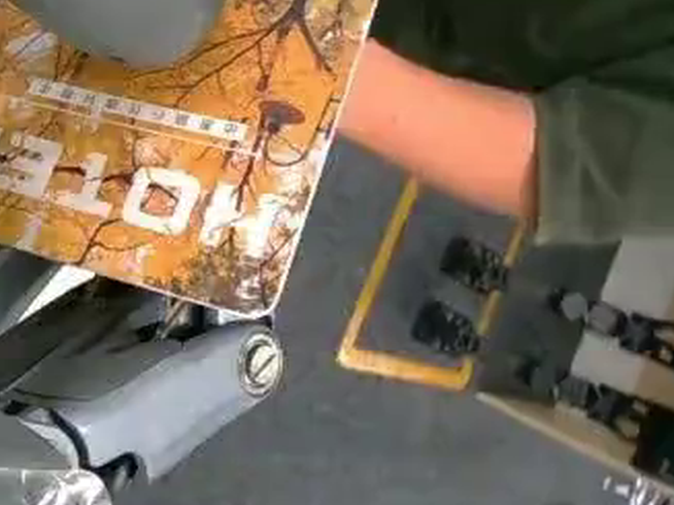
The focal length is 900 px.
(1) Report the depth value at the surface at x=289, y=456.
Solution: 6.4 ft
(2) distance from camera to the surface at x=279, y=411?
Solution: 6.1 ft
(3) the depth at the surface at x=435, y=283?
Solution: 7.1 ft
